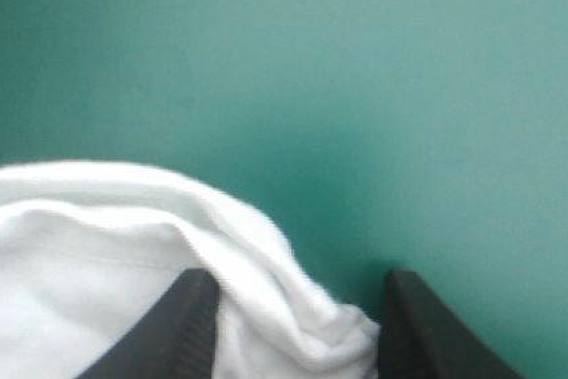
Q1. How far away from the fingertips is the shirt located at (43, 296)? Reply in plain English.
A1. The shirt located at (43, 296) sits 0.048 m from the gripper's fingertips.

